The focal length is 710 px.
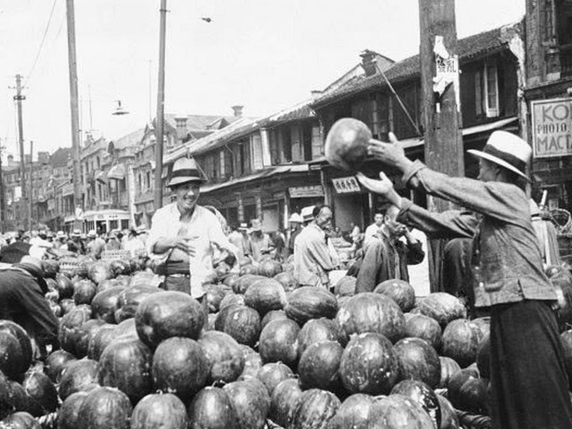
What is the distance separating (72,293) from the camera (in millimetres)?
12896

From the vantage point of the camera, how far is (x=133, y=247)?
21351mm

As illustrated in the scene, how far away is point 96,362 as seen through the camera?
6.68 meters

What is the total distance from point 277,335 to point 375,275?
2076mm

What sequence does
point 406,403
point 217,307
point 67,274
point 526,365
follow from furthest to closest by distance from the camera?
point 67,274
point 217,307
point 406,403
point 526,365

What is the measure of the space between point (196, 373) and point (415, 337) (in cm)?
236

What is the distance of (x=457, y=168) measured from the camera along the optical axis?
709 cm

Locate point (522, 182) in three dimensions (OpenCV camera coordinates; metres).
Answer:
(1.51, -0.21, 4.54)

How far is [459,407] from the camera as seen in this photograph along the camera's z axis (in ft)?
19.8

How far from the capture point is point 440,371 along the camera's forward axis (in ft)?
21.0

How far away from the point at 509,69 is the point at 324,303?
19742 millimetres

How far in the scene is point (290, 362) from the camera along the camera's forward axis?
22.9 ft

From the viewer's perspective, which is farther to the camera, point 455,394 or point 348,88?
point 348,88

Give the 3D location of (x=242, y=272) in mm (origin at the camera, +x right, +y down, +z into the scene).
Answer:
(-869, 1153, 13953)

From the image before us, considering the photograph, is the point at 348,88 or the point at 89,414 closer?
the point at 89,414

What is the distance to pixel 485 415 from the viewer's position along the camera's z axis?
18.7 feet

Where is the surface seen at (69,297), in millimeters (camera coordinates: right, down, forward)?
(-3967, 1522, 12895)

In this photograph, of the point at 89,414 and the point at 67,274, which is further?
the point at 67,274

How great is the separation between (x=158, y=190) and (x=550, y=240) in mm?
14552

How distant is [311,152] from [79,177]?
16.1 metres

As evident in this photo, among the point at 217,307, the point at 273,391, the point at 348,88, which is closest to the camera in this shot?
the point at 273,391

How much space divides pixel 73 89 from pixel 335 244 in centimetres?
1075

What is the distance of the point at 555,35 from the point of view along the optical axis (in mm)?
22373
